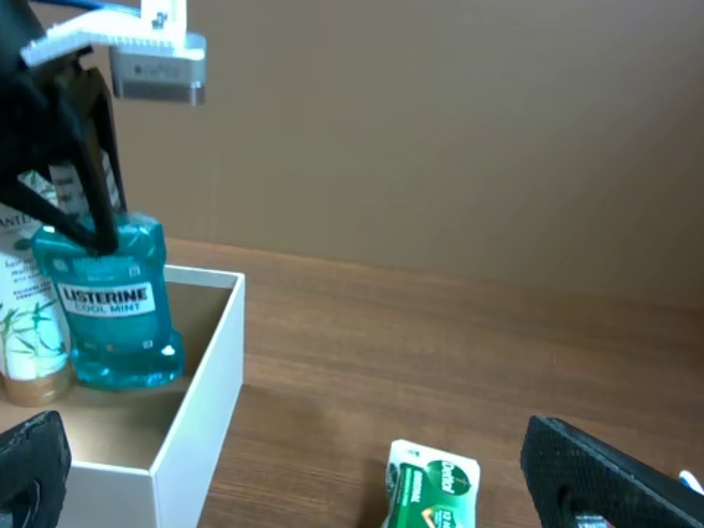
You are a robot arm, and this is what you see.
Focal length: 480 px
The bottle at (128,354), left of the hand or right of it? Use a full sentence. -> To center on the bottle at (128,354), the arm must translate left.
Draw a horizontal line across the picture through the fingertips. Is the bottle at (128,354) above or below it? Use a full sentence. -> The bottle at (128,354) appears above the fingertips in the picture.
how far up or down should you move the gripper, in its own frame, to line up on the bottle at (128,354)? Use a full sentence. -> The up/down offset of the bottle at (128,354) from the tool axis, in the gripper's own frame, is 0.120 m down.
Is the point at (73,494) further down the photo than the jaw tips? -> Yes.
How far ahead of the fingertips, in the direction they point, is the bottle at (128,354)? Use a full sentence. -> Only counting the approach direction, the bottle at (128,354) is forward of the fingertip plane by 0.195 m.
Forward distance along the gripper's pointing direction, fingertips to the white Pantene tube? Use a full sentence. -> Only counting the approach direction, the white Pantene tube is forward of the fingertip plane by 0.202 m.
